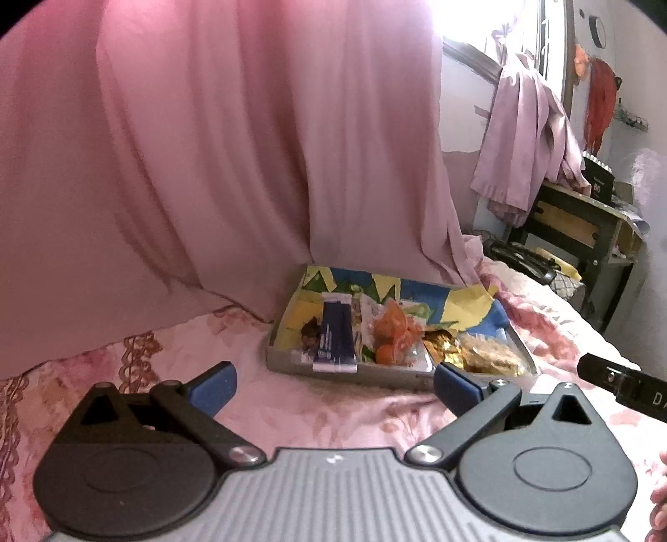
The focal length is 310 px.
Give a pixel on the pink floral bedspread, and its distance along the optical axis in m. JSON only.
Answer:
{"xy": [292, 409], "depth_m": 0.302}

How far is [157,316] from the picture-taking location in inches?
14.23

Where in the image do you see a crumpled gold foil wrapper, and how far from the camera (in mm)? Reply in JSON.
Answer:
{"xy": [442, 348], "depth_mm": 385}

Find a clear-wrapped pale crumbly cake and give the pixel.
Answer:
[492,359]

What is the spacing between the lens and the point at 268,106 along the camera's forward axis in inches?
16.20

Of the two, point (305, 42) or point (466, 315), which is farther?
point (466, 315)

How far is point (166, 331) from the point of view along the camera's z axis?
34.6cm

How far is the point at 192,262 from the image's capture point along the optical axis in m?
0.420

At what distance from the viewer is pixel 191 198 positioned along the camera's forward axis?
0.376 metres

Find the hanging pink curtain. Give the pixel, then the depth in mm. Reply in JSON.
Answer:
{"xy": [209, 146], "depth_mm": 366}

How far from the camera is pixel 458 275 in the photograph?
588 mm

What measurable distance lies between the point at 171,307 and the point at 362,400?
28.2 centimetres

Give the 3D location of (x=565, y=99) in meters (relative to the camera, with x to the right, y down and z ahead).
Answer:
(0.909, -0.756, 0.786)

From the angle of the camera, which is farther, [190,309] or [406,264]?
[406,264]

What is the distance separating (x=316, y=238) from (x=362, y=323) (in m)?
0.210

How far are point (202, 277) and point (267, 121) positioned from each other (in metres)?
0.262

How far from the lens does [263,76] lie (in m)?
0.382

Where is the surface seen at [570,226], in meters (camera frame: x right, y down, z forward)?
(0.704, -0.192, 0.721)

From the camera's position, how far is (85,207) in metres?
0.322

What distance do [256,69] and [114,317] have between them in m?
0.408

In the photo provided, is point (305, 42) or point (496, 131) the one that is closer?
point (305, 42)
